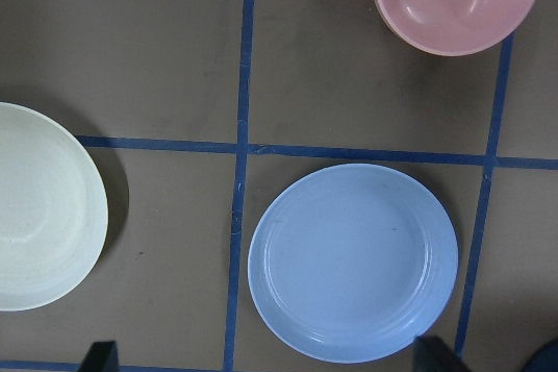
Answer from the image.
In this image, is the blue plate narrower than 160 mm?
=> No.
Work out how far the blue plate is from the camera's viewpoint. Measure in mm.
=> 477 mm.
